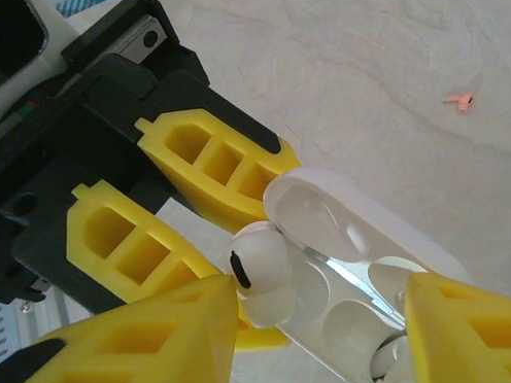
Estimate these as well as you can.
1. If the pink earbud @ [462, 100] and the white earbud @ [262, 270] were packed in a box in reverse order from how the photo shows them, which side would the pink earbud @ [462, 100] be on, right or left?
left
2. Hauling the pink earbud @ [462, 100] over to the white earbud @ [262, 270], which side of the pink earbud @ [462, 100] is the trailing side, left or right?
right
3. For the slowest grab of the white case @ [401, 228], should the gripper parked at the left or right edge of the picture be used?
left
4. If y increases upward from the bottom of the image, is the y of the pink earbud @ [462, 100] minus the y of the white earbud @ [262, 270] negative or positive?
positive
